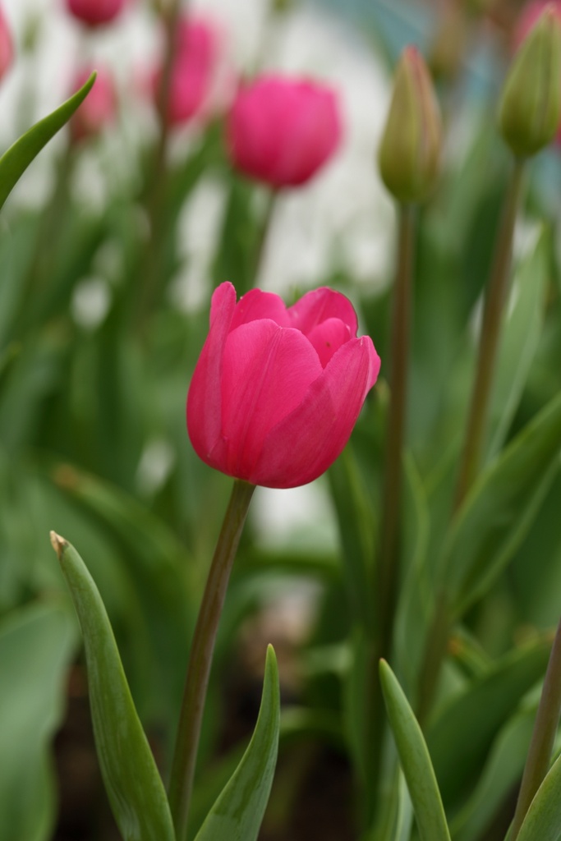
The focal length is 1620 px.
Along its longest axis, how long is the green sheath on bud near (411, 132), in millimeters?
It comes to about 53 millimeters.
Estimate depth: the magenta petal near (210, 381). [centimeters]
Estimated at 44.2 centimeters.
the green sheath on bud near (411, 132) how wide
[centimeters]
Something like 2.0 centimeters.
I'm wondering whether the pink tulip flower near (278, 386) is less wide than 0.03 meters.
No
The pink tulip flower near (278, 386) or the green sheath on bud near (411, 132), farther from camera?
Looks like the green sheath on bud.
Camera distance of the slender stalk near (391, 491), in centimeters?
I'd say 60.7 centimeters.
